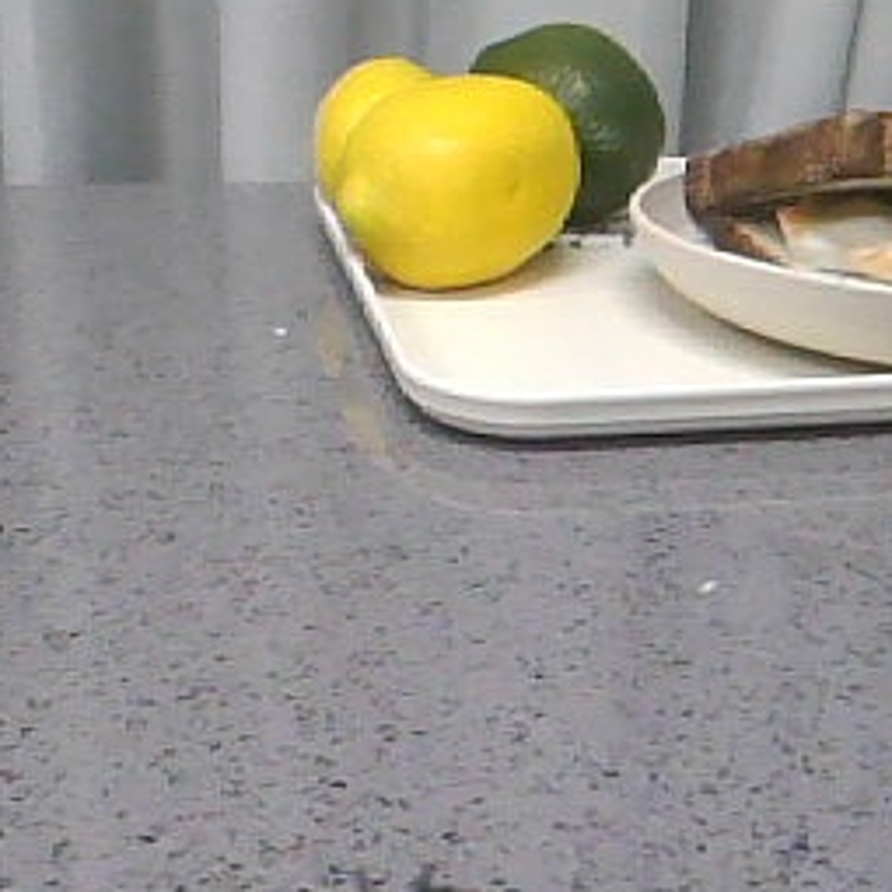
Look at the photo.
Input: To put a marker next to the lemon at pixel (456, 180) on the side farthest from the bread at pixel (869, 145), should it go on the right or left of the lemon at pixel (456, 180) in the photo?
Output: Left.
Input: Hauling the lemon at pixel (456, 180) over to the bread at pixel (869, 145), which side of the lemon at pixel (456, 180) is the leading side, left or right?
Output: Right.
